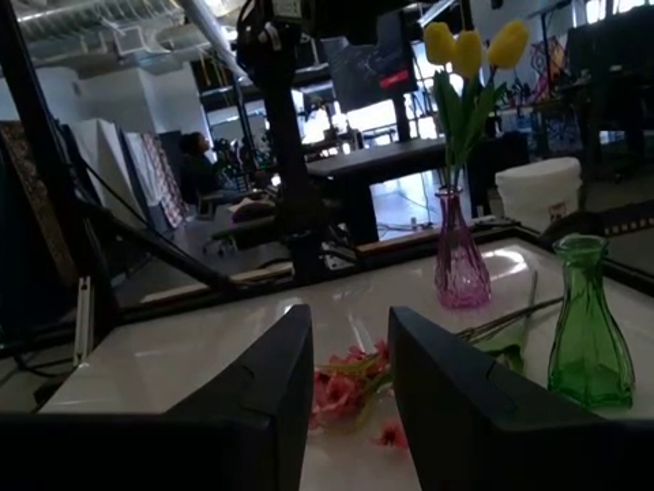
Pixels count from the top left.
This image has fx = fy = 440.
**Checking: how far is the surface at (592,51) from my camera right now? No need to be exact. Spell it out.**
four hundred fifty-two centimetres

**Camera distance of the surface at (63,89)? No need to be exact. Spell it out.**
four hundred ninety-five centimetres

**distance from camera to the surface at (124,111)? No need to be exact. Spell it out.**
five hundred fourteen centimetres

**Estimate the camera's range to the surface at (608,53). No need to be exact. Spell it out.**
four hundred forty-eight centimetres

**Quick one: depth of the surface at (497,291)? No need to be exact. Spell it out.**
fifty-eight centimetres

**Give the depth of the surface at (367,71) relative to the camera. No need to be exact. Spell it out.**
one hundred thirty-four centimetres

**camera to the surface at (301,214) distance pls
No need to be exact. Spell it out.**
seventy-two centimetres

